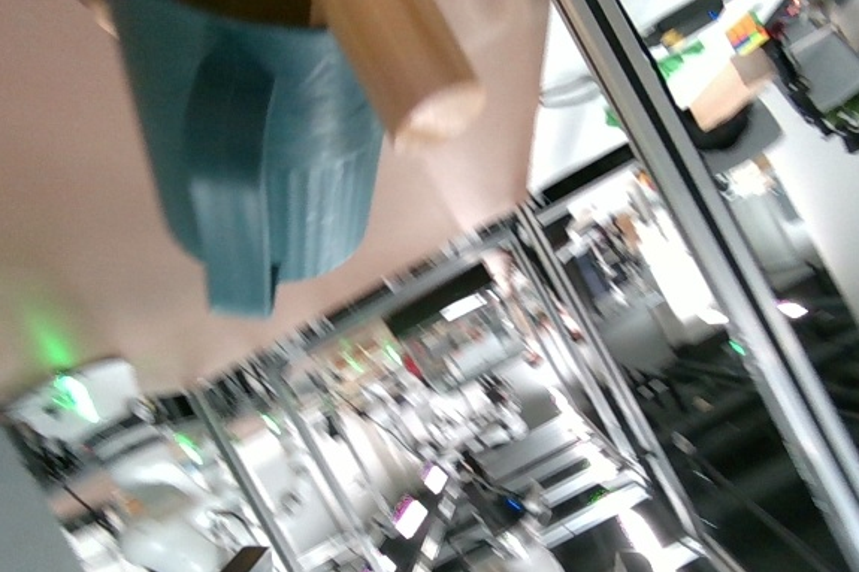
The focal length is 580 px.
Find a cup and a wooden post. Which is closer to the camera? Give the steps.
Cup: pixel (256, 148), depth ~ 14.4 cm
Wooden post: pixel (405, 66), depth ~ 11.9 cm
Comparison: 11.9 < 14.4
Answer: wooden post
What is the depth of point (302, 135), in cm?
15.4
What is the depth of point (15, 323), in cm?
77.1
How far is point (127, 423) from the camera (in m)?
1.112
